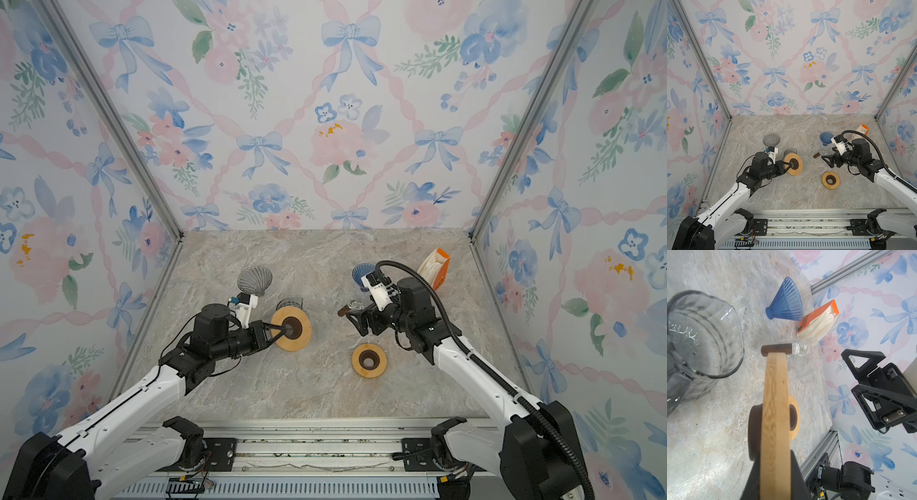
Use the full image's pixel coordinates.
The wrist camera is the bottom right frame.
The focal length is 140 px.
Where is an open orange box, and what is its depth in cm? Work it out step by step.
Position in the image: (817, 319)
Edges: (797, 337), (839, 311)
Span in the image = sqrt((839 - 797)^2 + (337 - 311)^2) = 49 px
Physical span: about 17.9 cm
Distance from the camera = focal length * physical span / span in the image = 140 * 17.9 / 49 = 51.1 cm
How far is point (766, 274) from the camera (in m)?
0.41
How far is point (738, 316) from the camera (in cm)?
29.2
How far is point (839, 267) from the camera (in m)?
0.68
